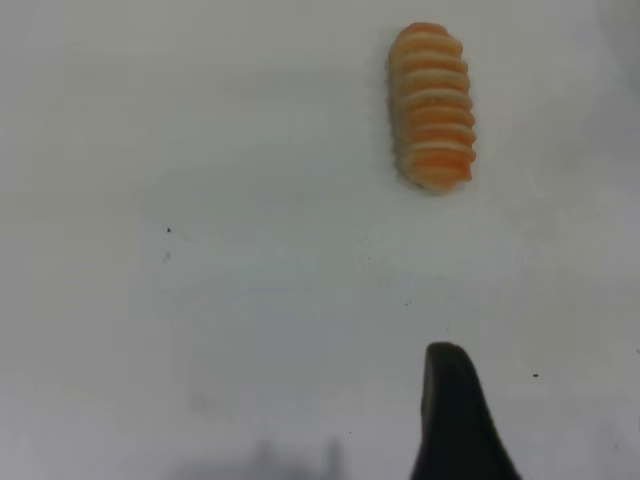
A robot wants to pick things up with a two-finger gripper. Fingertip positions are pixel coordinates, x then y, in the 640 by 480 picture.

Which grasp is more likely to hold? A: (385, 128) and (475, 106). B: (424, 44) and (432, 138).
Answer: A

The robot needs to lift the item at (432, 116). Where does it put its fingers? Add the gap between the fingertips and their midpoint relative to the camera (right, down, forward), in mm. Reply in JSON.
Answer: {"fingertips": [[380, 112], [479, 110]], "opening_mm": 83, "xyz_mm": [86, -114, 512]}

